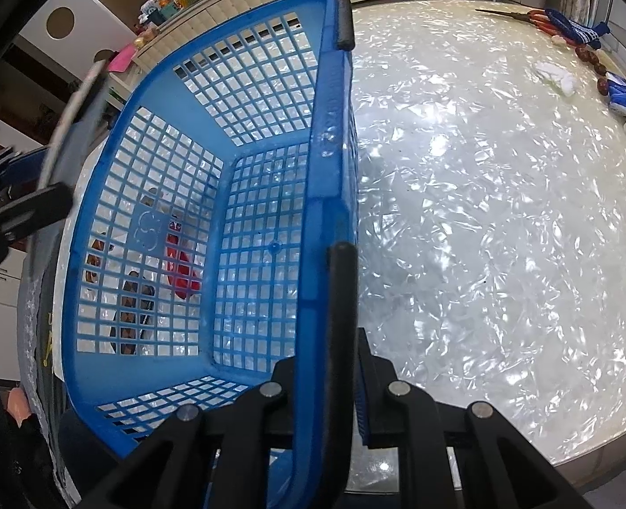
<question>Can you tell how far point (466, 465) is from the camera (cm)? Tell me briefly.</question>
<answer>Point (466, 465) lies at roughly 4.9 centimetres from the camera.</answer>
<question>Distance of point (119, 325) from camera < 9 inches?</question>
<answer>Yes.</answer>
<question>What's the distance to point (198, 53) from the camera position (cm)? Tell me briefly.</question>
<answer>The estimated depth of point (198, 53) from the camera is 16.5 centimetres.</answer>
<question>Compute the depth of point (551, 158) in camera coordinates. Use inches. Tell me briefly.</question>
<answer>The range from the camera to point (551, 158) is 6.7 inches.</answer>
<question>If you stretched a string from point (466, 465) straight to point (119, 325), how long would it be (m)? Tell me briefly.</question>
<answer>The direct distance between point (466, 465) and point (119, 325) works out to 0.215 metres.</answer>
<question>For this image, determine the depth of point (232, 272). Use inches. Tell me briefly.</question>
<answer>Relative to the camera, point (232, 272) sits at a depth of 9.6 inches.</answer>
